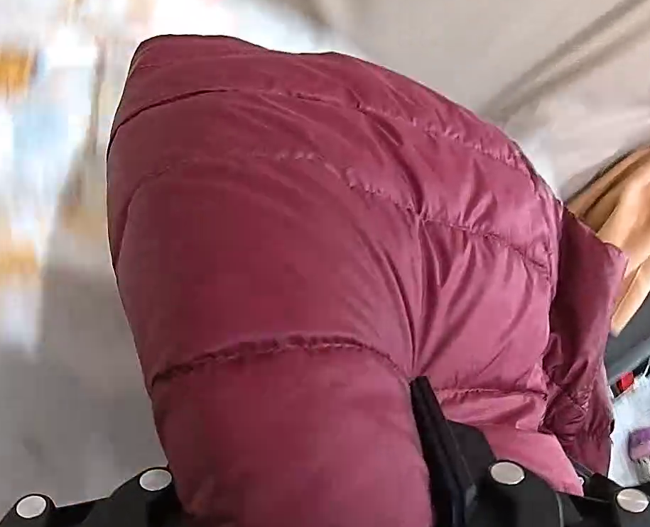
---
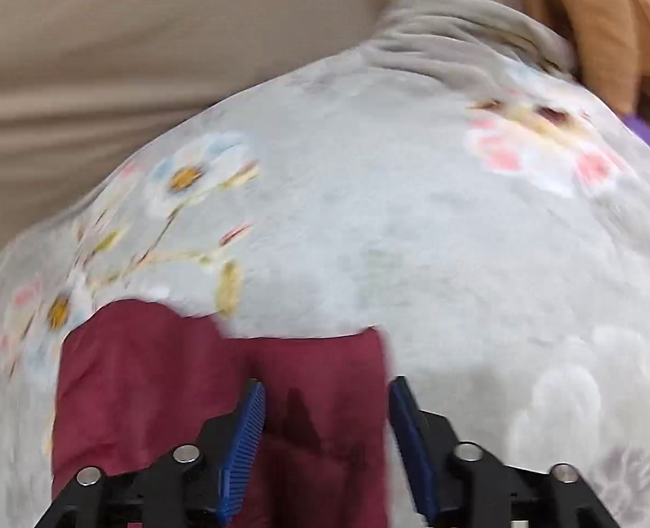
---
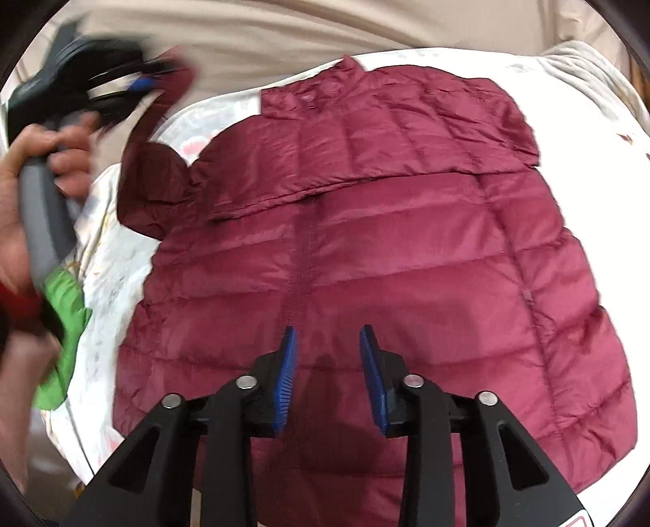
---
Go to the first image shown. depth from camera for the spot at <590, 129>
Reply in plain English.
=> About 25.6 inches.
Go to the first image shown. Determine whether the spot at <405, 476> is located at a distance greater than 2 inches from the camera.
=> yes
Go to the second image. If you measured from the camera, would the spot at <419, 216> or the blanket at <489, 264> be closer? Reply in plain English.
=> That would be the blanket at <489, 264>.
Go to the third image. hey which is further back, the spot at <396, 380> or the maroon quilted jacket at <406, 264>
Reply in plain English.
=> The maroon quilted jacket at <406, 264>.
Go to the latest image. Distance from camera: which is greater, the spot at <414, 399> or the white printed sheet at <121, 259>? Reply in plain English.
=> The white printed sheet at <121, 259> is further.
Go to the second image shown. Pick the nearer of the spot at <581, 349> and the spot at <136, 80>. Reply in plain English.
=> The spot at <581, 349> sits closer.
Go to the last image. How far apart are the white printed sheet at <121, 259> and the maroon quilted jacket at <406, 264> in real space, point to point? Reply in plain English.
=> Roughly 20.4 inches.
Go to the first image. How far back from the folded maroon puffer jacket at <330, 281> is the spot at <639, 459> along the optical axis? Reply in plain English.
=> That's about 118.0 inches.
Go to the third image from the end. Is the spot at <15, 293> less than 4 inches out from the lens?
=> no
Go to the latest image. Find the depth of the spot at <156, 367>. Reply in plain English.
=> About 8.6 inches.
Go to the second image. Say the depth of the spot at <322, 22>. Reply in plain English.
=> Roughly 22.4 inches.
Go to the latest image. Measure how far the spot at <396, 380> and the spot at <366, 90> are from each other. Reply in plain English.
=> Around 14.8 inches, point to point.
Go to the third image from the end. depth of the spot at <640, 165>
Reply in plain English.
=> About 25.9 inches from the camera.
